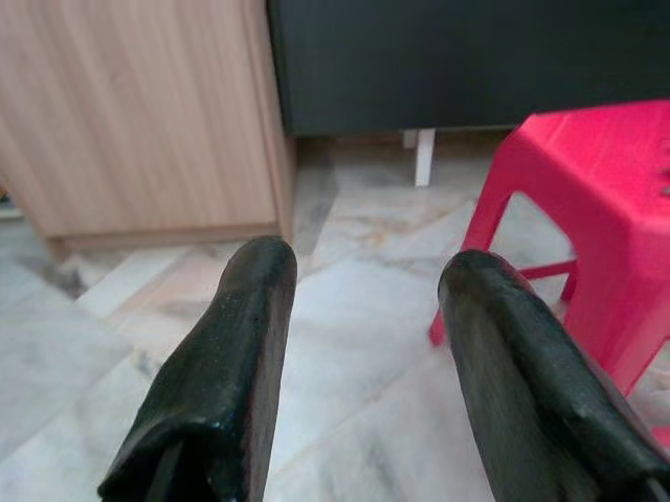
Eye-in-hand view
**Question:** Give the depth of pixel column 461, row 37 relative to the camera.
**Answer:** 877 mm.

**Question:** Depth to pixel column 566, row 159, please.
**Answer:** 431 mm.

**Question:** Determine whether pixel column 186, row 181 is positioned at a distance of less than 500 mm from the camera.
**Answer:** No.

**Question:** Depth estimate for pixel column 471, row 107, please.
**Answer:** 978 mm.

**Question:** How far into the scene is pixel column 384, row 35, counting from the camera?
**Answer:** 871 mm.

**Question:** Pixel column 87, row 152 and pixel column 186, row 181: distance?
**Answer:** 195 mm.

